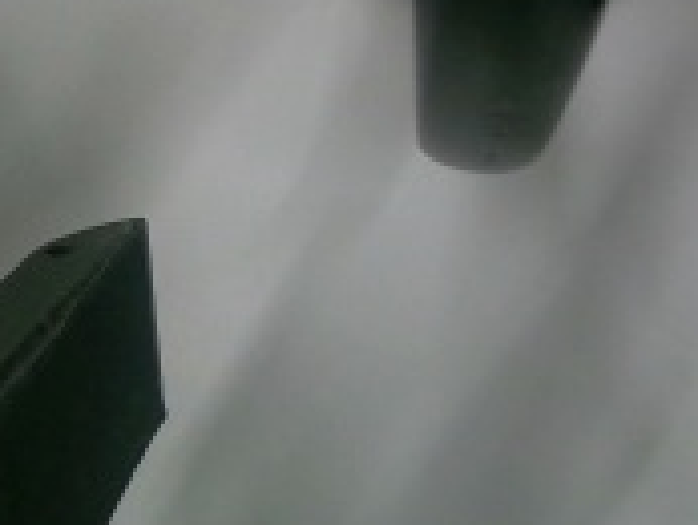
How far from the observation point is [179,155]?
137 mm

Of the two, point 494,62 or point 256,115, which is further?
point 256,115

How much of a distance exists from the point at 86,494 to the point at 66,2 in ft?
0.305

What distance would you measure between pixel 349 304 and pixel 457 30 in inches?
2.69

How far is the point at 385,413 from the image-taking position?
12.6 centimetres

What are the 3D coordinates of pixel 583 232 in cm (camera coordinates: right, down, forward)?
(3.5, -0.5, 13.0)

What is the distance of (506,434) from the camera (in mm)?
125

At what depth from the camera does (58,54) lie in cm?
14.2

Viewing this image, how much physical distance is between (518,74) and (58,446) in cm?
4.9

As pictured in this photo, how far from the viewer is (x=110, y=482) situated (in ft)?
0.282

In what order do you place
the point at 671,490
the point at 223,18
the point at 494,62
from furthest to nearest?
the point at 223,18, the point at 671,490, the point at 494,62

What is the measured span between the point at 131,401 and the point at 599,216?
0.246 feet

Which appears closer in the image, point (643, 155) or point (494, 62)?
point (494, 62)

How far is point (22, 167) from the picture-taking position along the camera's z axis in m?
0.138

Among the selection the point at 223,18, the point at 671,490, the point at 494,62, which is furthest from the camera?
the point at 223,18

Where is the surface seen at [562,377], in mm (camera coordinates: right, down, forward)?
(31, 16, 126)

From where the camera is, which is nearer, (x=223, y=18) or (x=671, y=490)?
(x=671, y=490)

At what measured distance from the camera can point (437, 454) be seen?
12.5 centimetres

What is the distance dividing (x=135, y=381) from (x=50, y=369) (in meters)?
0.018

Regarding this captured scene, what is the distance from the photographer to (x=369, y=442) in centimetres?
12.6

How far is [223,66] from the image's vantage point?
0.140 meters

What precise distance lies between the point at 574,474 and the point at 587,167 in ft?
0.149

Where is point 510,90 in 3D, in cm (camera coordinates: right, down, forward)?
(1.4, -1.5, 7.5)
